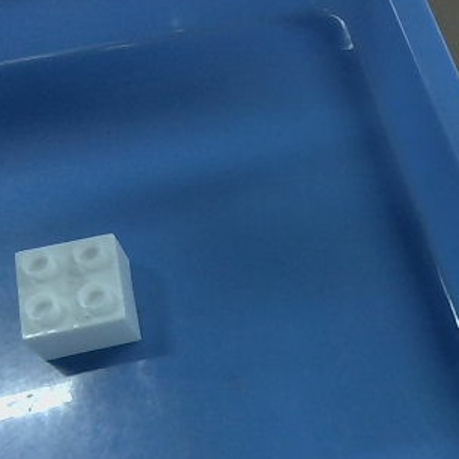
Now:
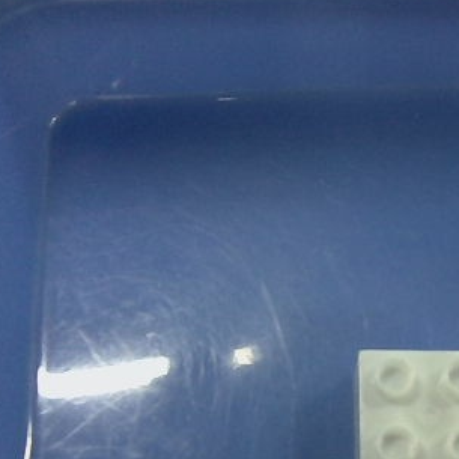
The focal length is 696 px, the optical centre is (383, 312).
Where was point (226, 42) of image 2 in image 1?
out of view
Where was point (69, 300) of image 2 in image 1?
out of view
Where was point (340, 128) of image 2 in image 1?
[41, 88]
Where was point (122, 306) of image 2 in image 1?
out of view
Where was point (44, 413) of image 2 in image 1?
out of view
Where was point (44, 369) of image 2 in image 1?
out of view
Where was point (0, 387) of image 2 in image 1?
out of view
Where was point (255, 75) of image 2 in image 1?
out of view
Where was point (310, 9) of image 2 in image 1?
out of view
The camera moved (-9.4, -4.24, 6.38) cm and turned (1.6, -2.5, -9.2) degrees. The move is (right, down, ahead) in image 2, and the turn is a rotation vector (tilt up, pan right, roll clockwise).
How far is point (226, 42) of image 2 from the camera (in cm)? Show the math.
Match in image 1: out of view, so can't triangulate
Depth by eye ≈ 20.7 cm
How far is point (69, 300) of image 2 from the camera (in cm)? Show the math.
Match in image 1: out of view, so can't triangulate
Depth by eye ≈ 18.4 cm
